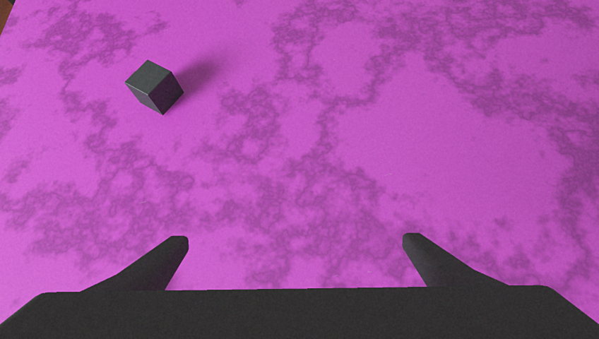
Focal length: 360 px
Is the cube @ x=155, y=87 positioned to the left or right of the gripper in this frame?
left
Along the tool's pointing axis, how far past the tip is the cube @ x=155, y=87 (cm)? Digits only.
14.5
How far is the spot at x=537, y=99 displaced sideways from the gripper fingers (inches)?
right: 7.0
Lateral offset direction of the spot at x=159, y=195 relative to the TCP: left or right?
left
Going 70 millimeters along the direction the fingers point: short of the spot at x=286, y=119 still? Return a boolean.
True
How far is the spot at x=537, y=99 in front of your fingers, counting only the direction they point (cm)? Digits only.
13.1
